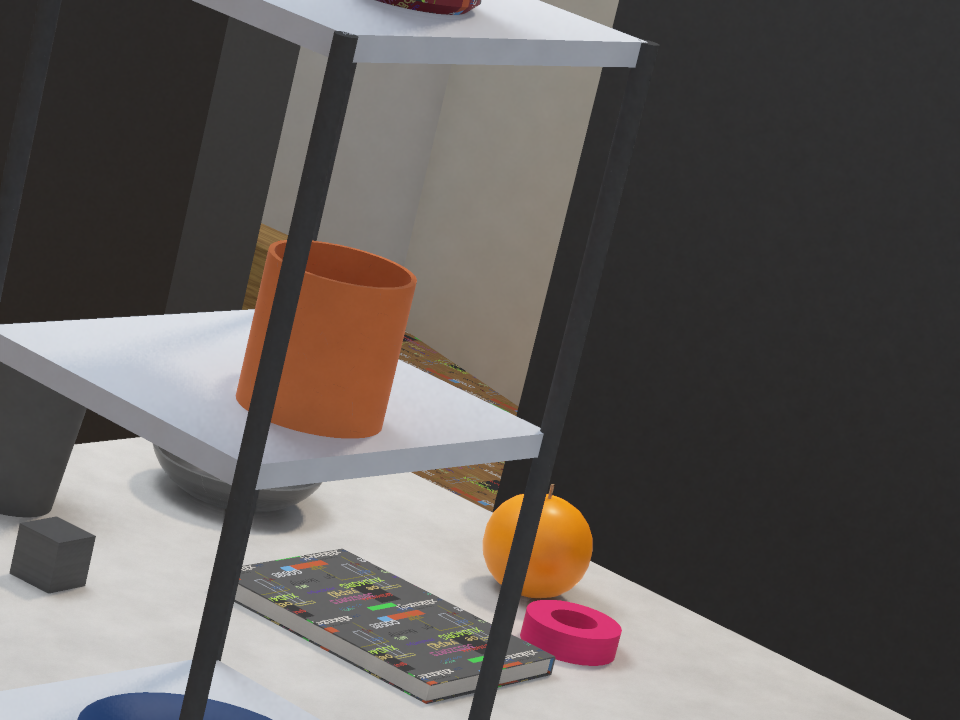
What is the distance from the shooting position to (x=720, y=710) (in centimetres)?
224.6

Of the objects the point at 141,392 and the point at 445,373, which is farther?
the point at 445,373

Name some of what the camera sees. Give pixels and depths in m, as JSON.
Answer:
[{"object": "cube", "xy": [52, 554], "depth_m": 2.160}]

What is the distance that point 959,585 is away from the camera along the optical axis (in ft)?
8.58

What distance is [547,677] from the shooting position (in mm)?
2230

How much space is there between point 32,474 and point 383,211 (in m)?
4.09

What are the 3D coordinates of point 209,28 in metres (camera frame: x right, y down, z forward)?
(-0.308, -0.378, 3.962)

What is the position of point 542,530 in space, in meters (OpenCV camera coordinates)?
(0.042, 0.114, 2.335)

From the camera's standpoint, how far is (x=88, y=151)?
4.10 m

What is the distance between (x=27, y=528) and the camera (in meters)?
2.17

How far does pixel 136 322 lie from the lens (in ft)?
6.32

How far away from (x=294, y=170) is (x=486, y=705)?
4315 millimetres

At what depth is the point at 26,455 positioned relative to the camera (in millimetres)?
2268

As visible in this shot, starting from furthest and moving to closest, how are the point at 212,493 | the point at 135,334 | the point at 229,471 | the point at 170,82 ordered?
the point at 170,82 → the point at 212,493 → the point at 135,334 → the point at 229,471

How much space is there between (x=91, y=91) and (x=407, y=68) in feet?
7.25

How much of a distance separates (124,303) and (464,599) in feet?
5.91

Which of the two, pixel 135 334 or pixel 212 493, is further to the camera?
pixel 212 493

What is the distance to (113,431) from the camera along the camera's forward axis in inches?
161.44
